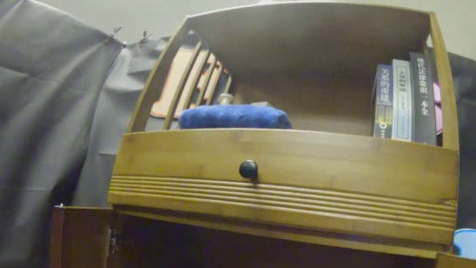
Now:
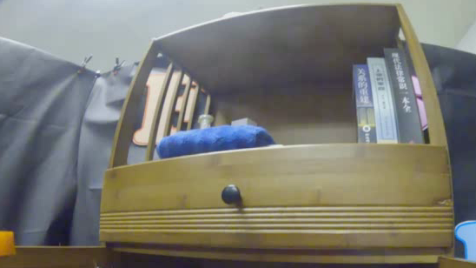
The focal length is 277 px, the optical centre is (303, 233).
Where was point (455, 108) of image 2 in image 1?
[470, 118]
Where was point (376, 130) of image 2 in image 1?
[392, 128]
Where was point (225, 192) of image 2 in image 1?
[243, 166]
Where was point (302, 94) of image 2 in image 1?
[324, 86]
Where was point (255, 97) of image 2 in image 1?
[276, 83]
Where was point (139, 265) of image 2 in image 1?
[142, 232]
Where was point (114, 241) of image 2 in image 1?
[122, 203]
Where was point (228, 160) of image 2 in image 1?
[249, 137]
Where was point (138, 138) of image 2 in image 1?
[156, 110]
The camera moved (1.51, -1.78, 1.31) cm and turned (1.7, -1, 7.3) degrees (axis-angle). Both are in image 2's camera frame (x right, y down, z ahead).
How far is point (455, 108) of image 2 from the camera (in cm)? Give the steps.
Same point in image 1: (470, 118)
Lens distortion: too large to triangulate
Depth by eye: about 68.9 cm
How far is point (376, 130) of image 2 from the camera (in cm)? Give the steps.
Same point in image 1: (392, 128)
Lens distortion: too large to triangulate
Depth by eye: about 45.2 cm
